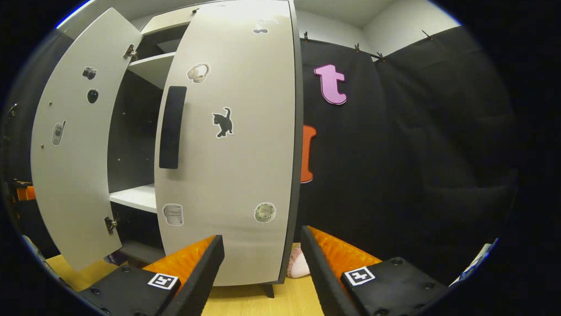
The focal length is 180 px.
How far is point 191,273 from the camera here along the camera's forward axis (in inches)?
2.89

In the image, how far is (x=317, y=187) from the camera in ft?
2.968

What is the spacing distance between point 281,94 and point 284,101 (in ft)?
0.056

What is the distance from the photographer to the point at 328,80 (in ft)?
3.082

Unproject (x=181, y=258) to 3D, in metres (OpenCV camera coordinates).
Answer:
(-0.065, 0.080, 0.088)

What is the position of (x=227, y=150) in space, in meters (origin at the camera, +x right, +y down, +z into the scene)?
(-0.096, -0.015, 0.311)

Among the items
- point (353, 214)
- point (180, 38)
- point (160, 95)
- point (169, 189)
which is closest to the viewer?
point (169, 189)

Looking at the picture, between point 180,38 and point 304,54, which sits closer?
point 180,38

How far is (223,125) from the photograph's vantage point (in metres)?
0.308

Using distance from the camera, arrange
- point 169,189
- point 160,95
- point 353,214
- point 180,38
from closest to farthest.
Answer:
point 169,189
point 180,38
point 160,95
point 353,214

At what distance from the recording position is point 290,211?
1.140 feet

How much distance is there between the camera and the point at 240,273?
321mm

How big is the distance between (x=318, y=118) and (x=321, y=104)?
9.9cm

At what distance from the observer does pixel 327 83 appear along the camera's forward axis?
0.937m

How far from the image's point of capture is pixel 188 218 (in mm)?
291

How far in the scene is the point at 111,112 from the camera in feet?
0.998

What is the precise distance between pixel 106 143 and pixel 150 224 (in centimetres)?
41.9

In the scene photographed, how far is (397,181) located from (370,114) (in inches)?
18.90

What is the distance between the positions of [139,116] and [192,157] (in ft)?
1.325

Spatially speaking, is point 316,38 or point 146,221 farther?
point 316,38

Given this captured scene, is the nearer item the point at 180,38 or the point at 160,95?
the point at 180,38

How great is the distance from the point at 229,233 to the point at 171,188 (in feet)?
0.501

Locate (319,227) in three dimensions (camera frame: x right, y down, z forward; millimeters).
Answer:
(227, 433, 899)
